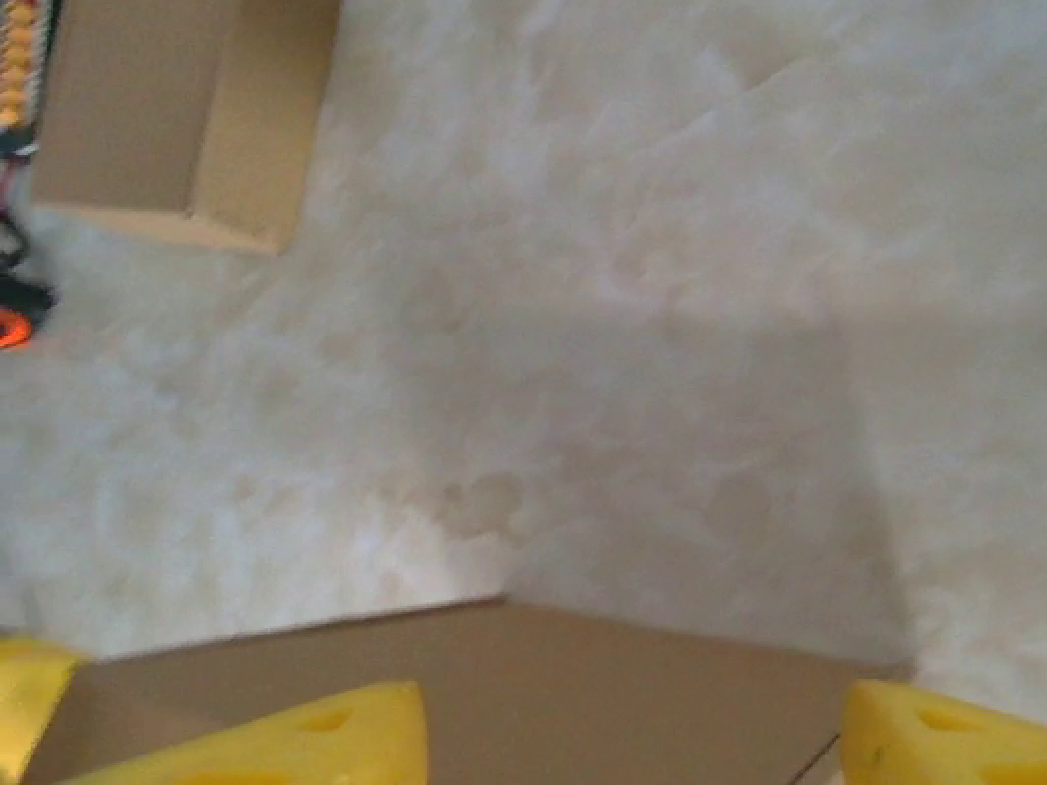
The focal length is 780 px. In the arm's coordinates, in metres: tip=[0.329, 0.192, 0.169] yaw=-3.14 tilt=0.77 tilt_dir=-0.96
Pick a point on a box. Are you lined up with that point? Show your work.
Box: at (193, 50)
Spot straight below the gripper: (890, 617)
Error right in the image ≈ -0.279 m
Error up in the image ≈ 0.243 m
Image right, in the arm's axes = (cos(yaw), sin(yaw)) = (cos(-3.14), sin(-3.14)) = (-1.000, -0.002)
Image up, in the arm's axes = (-sin(yaw), cos(yaw)) = (0.002, -1.000)
Move = error right · image right + error up · image up = -0.279 · (-1.000, -0.002) + 0.243 · (0.002, -1.000) = (0.279, -0.242) m
New position = tip + move = (0.329, 0.192) + (0.279, -0.242) = (0.608, -0.050) m
Distance to move = √(0.279² + (-0.242)²) = 0.369 m
Lined up (within 0.02 m)? 0.369 ≥ 0.02, so no
